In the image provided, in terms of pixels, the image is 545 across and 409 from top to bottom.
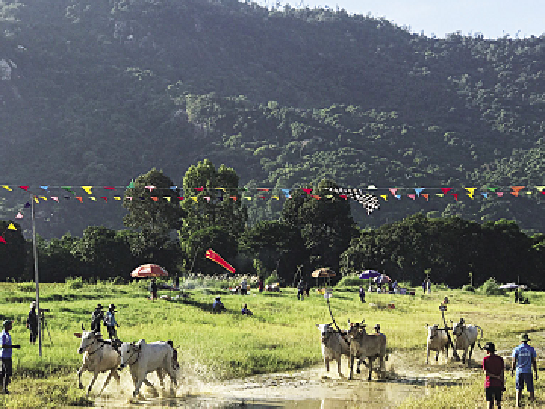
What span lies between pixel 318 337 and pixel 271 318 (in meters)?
7.54

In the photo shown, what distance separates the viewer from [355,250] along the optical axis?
77.4 metres

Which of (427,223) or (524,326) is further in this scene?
(427,223)

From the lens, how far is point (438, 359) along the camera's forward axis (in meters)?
27.1

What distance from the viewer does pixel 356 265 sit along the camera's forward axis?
77.1 meters

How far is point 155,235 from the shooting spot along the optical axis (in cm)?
7580

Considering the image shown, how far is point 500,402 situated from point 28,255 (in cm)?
5987

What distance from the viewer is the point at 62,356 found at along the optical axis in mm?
24006

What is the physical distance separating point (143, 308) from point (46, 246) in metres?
36.8

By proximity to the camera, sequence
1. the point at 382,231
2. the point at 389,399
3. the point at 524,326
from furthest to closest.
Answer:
1. the point at 382,231
2. the point at 524,326
3. the point at 389,399

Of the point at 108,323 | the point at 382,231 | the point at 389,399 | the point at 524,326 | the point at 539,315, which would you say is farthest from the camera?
the point at 382,231

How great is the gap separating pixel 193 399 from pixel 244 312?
1893 centimetres

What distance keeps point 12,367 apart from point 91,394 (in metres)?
3.83

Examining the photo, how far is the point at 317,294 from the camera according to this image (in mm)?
53410

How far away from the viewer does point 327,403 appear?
1952 centimetres

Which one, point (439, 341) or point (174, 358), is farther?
point (439, 341)

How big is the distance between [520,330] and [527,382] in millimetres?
21324

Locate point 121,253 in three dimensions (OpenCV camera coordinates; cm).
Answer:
(-1377, 450, 7206)

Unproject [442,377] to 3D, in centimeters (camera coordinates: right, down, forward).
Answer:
(507, 516, 2350)

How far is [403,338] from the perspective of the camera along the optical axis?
3195cm

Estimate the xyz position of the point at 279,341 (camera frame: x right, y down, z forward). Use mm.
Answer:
(255, 5076, 29271)

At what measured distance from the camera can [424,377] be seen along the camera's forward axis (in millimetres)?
23534
